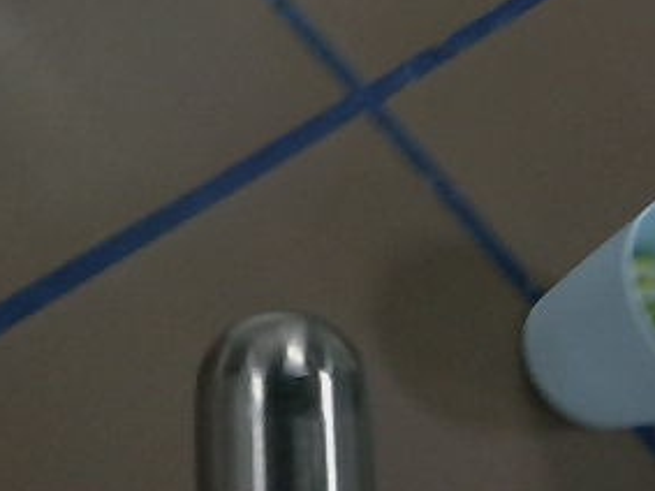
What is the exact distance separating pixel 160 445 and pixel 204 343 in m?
0.038

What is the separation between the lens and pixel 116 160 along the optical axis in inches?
15.06

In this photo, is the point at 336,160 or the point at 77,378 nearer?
the point at 77,378

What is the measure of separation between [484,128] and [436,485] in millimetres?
147

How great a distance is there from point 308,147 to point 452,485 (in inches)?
5.24

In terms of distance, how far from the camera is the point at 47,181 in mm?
369

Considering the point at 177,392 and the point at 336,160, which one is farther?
the point at 336,160

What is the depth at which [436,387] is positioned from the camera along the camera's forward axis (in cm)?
40.6

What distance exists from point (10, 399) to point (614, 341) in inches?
8.00

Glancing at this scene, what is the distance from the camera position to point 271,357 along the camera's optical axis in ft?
0.417

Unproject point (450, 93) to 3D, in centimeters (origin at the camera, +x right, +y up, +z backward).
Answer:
(5.1, 6.3, -45.1)

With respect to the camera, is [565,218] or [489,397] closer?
[489,397]

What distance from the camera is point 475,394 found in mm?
411

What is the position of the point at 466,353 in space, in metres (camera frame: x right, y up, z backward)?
(0.051, -0.040, -0.415)

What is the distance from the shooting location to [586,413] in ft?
1.365

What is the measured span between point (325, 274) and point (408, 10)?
0.133 metres

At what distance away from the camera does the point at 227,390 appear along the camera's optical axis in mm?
128

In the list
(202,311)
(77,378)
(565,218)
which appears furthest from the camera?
(565,218)

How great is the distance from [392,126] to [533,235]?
2.81 inches

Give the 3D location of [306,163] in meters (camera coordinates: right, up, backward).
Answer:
(-0.008, 0.031, -0.413)

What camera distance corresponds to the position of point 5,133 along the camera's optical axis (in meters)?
0.369

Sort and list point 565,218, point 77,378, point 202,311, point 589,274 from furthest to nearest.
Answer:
point 565,218
point 589,274
point 202,311
point 77,378

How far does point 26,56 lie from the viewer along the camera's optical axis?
15.04 inches
